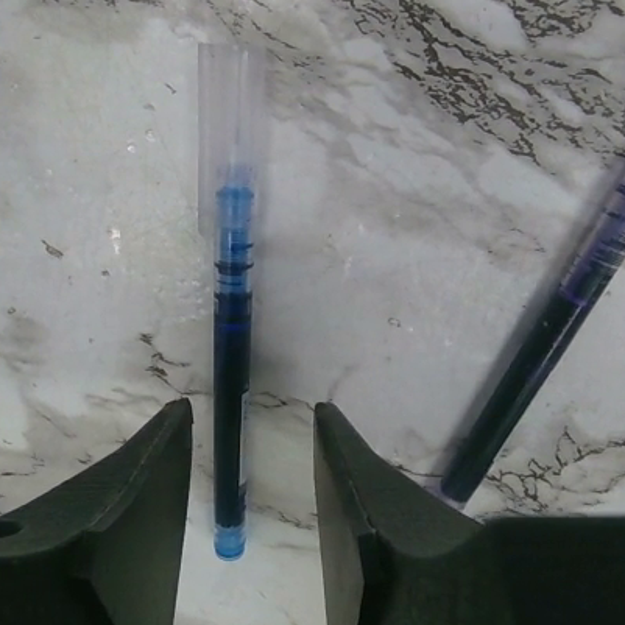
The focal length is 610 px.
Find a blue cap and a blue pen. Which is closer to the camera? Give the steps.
Blue cap: pixel (229, 540), depth ~ 18.4 cm
Blue pen: pixel (233, 69), depth ~ 13.7 cm
Depths: 13.7 < 18.4
Closer: blue pen
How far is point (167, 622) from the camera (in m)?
0.118
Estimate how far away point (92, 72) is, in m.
0.140
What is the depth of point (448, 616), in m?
0.044
